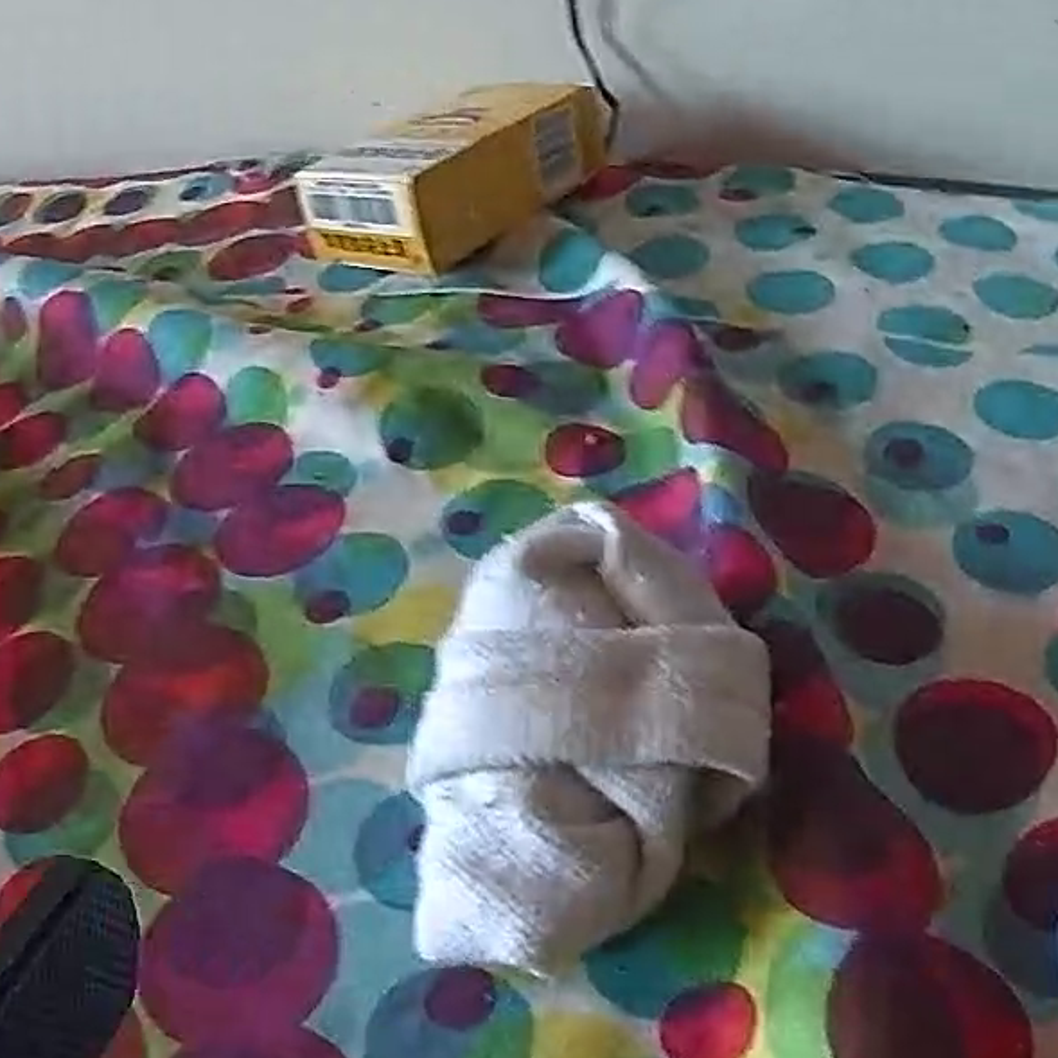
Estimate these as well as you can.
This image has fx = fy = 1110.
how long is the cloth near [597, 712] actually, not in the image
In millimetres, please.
Maybe 66 millimetres.
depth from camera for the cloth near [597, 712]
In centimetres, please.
Roughly 14.7 centimetres.
